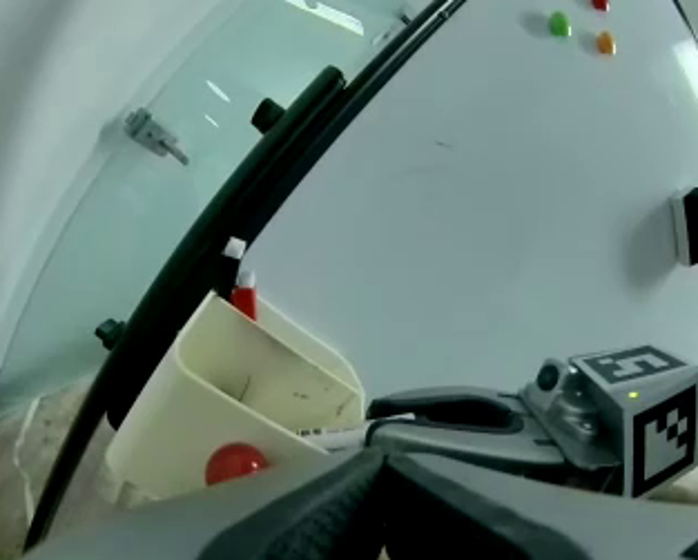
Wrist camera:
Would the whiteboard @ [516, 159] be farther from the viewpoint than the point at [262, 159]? yep
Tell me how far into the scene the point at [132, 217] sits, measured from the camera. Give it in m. 0.865 meters
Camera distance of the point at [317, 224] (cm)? 25.1 centimeters
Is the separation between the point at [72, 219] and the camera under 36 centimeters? nope
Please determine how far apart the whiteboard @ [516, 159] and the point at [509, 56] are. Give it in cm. 9.9 centimeters
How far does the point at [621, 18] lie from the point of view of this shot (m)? 0.276 meters
